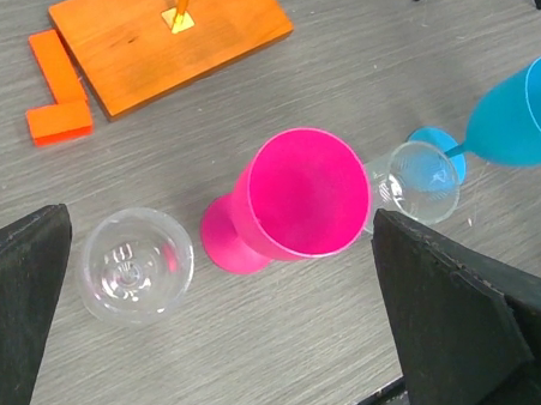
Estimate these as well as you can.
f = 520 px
Query: How far forward is the pink cup at (290, 215), measured from the fingertips along where the gripper points in m? Digits only.
Result: 0.144
Query: Figure out whether the pink cup at (290, 215) lies left or right of the hand.
Result: right
